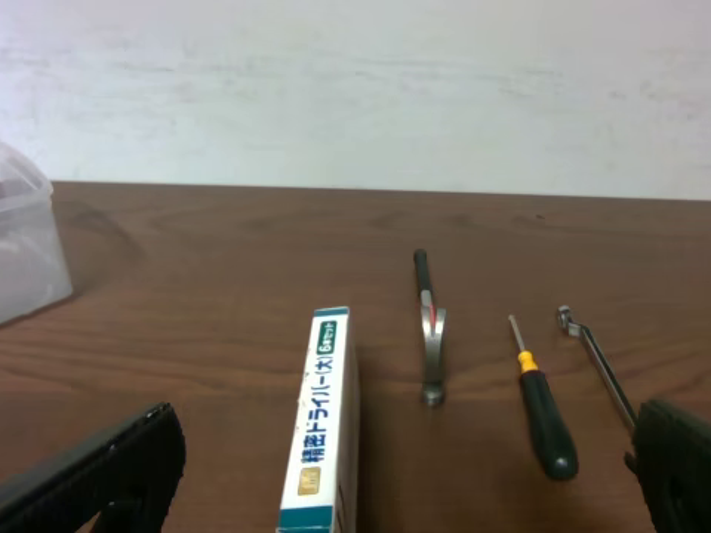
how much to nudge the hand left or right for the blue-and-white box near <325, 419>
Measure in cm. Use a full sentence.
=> The lateral move that lines the hand up with the blue-and-white box near <325, 419> is 3.1 cm left.
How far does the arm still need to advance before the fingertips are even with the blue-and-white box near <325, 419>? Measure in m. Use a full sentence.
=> The fingertips would come level with the blue-and-white box near <325, 419> after a forward move of 0.082 m.
